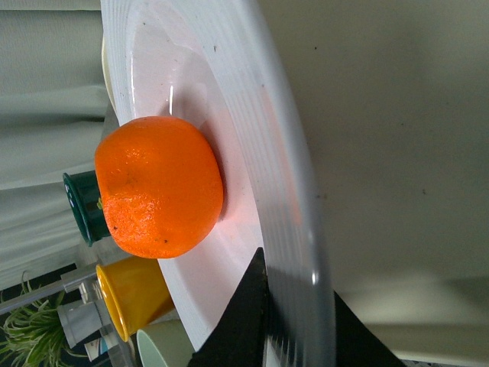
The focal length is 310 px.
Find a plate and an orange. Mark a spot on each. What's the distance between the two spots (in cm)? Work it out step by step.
Plate: at (197, 61), depth ≈ 13.9 cm
Orange: at (158, 177), depth ≈ 12.8 cm
Difference across the image ≈ 5.5 cm
Depth difference = 13.9 - 12.8 = 1.1 cm
Total distance = √(difference across the image² + depth difference²) = √(5.5² + 1.1²) = 5.6 cm
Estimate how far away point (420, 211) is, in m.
0.097
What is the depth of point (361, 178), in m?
0.111
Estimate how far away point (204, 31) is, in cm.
7.1
